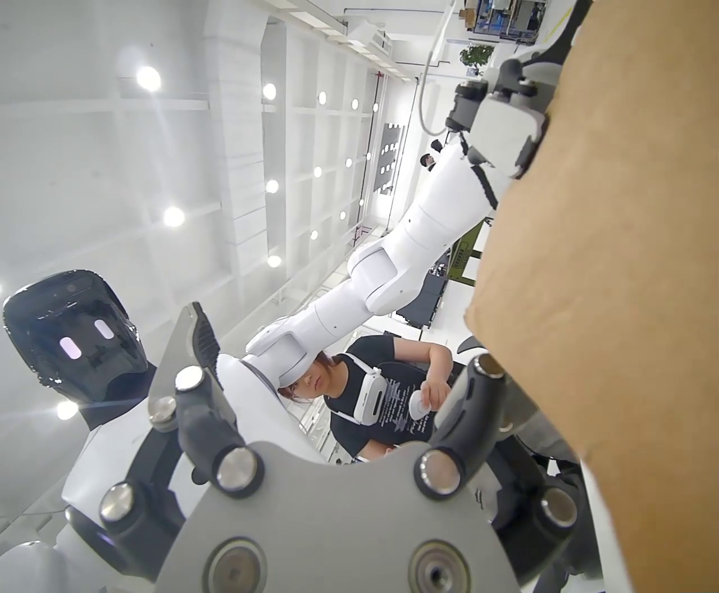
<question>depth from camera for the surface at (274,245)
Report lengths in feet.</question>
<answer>17.3 feet</answer>
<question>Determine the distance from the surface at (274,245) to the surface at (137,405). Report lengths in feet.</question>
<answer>16.9 feet</answer>
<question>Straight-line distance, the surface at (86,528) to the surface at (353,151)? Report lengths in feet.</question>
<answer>23.6 feet</answer>
